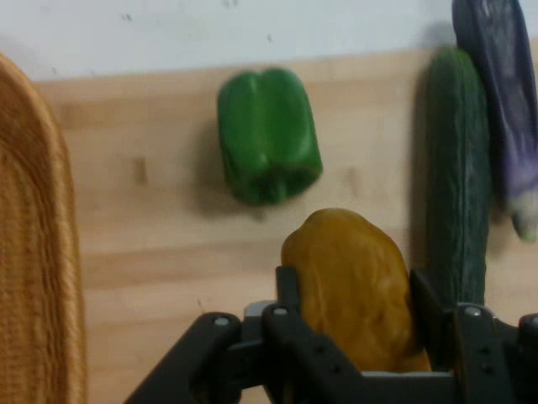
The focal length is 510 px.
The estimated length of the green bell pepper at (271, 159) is 86 millimetres.
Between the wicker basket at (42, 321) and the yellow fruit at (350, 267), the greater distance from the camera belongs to the wicker basket.
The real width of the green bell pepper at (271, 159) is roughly 59 millimetres.
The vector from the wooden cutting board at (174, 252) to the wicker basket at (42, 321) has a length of 96 millimetres.
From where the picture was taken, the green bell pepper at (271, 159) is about 308 millimetres away.
